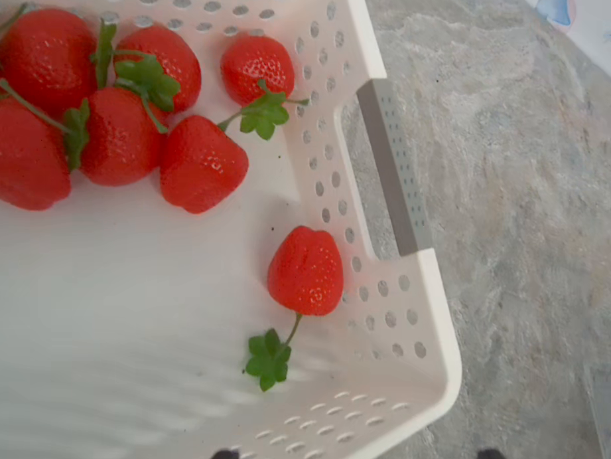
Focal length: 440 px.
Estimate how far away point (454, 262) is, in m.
0.33
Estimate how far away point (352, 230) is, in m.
0.23
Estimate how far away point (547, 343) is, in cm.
36.9
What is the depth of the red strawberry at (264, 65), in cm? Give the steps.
Physical span ~ 3.7 cm
Opposite edges: (223, 75), (290, 59)
Apparent span = sqrt((290 - 223)**2 + (75 - 59)**2) = 69 px
Depth = focal length * physical span / apparent span = 440 * 3.7 / 69 = 23.6 cm
